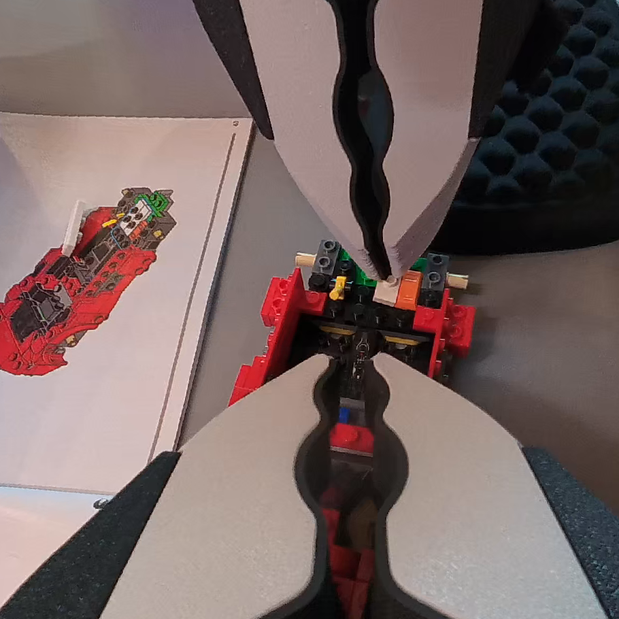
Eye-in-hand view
Input: closer one? the point at 454,605 / the black chair at 570,141
Output: The point at 454,605
Input: Distance, the red lego car at 449,331 to the small white plate at 386,292 in cm?
Output: Around 3 cm
Input: From where the camera stands, is the grey table at 570,381 or the open instruction booklet at 96,310 closer?
Output: The grey table
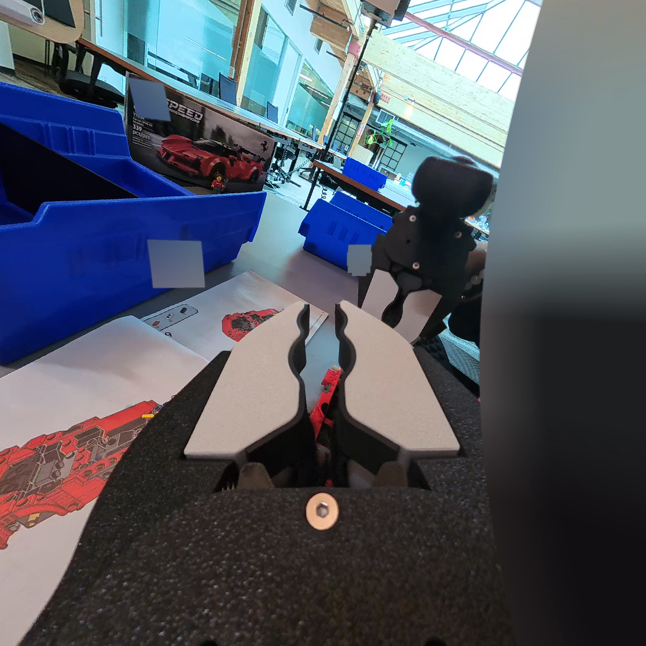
Input: closer one? the point at 28,284 / the smaller blue bin at 335,230
Output: The point at 28,284
Input: Distance, the big blue bin at 87,244 to the smaller blue bin at 335,230 in cm?
Output: Around 40 cm
Input: From where the camera stands, is the big blue bin at 87,244 or the point at 303,399 closer?
Output: The point at 303,399
